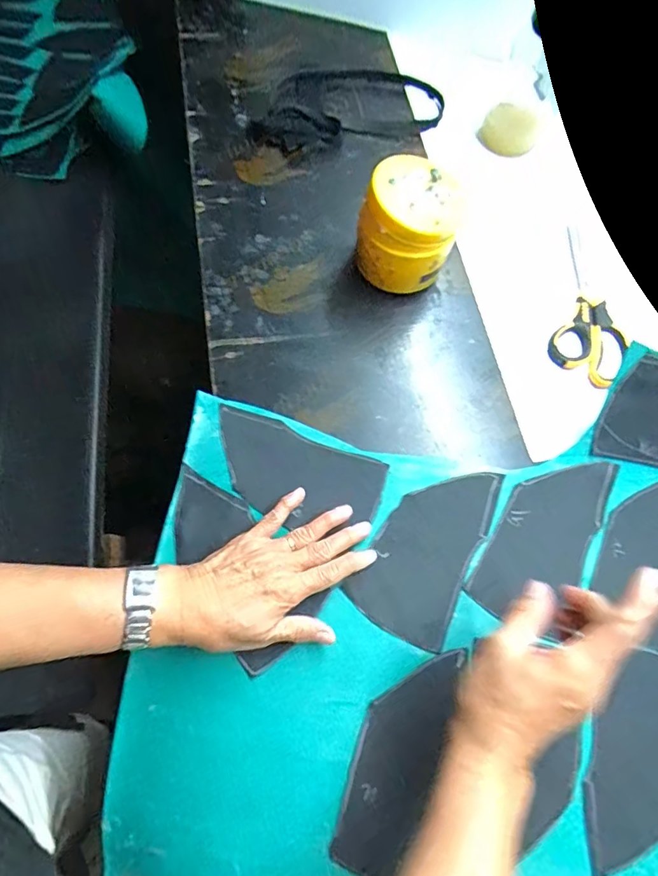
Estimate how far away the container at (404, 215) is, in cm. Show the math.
Endpoints: (410, 154), (410, 294)
Real size ~ 13.5 cm
Apparent size = 294 - 154 = 140 px
Focal length ~ 500 px
Distance = focal length * real size / apparent size = 500 * 13.5 / 140 = 48.2 cm
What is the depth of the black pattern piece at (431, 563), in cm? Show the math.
Endpoints: (490, 474), (421, 649)
Real size ~ 16.8 cm
Apparent size = sqrt((490 - 421)**2 + (649 - 474)**2) = 188 px
Distance = focal length * real size / apparent size = 500 * 16.8 / 188 = 44.7 cm
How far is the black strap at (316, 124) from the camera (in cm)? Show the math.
Endpoints: (246, 127), (442, 96)
Real size ~ 22.5 cm
Apparent size = sqrt((442 - 246)**2 + (127 - 96)**2) = 198 px
Distance = focal length * real size / apparent size = 500 * 22.5 / 198 = 56.8 cm
